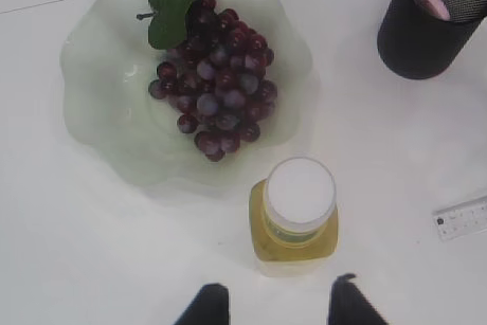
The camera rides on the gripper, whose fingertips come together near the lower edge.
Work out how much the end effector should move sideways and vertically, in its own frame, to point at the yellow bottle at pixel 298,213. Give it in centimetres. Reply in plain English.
To center the yellow bottle at pixel 298,213 on the tool axis, the gripper moves 1.2 centimetres right and 4.1 centimetres down.

